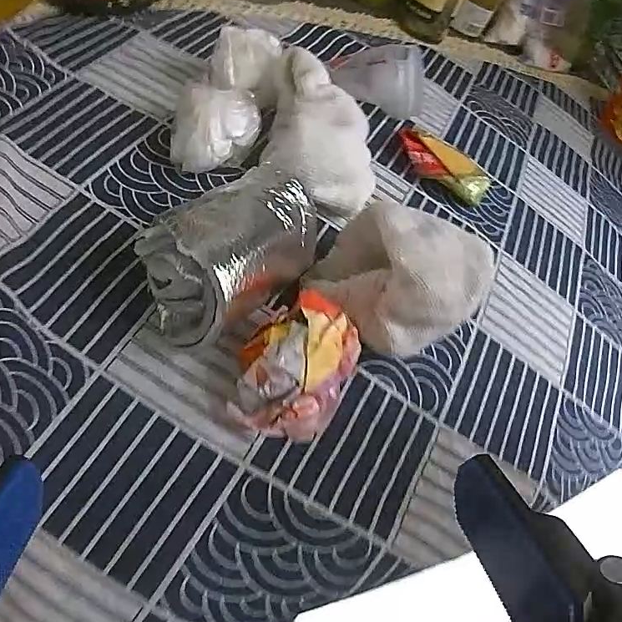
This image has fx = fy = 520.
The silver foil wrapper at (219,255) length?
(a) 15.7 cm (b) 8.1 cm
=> b
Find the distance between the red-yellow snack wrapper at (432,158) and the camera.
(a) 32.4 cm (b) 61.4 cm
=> a
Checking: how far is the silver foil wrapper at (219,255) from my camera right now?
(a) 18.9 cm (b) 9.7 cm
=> a
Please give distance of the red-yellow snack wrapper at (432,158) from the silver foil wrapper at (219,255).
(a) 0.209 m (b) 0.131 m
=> a
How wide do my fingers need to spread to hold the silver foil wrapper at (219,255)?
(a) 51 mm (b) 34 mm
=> a
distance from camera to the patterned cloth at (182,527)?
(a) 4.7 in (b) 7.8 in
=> b
